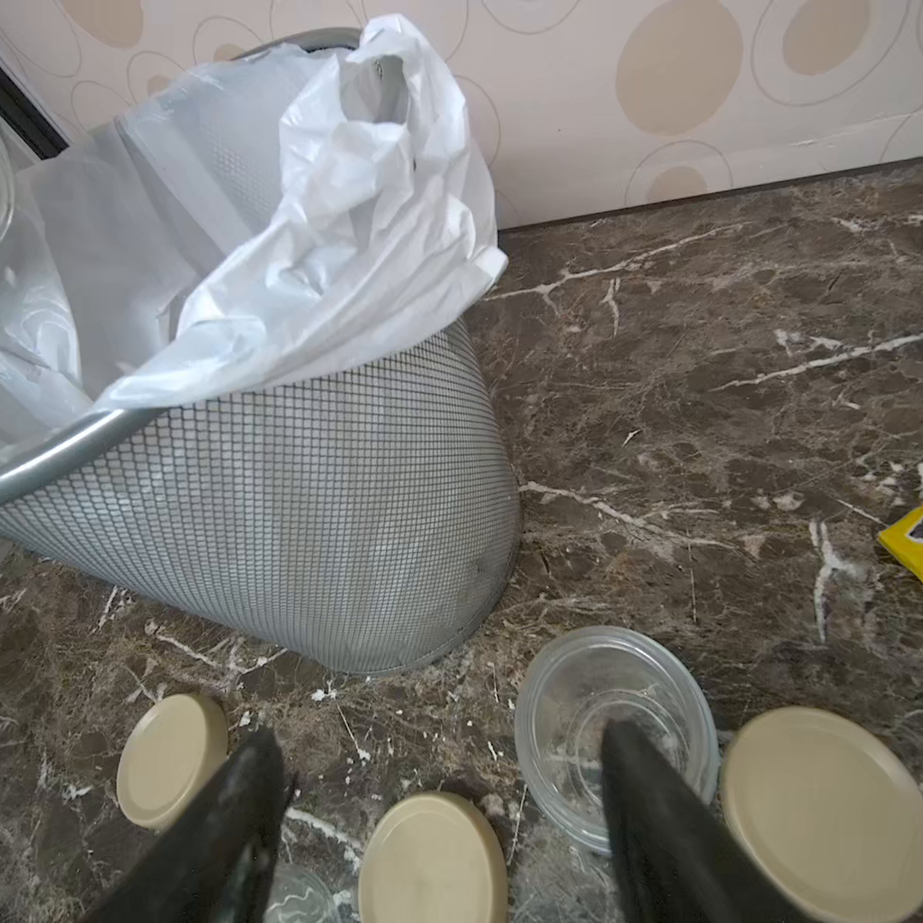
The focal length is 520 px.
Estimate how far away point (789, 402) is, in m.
0.366
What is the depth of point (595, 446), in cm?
40.6
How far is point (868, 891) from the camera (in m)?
0.222
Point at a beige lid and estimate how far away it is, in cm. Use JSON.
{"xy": [431, 860], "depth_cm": 28.5}
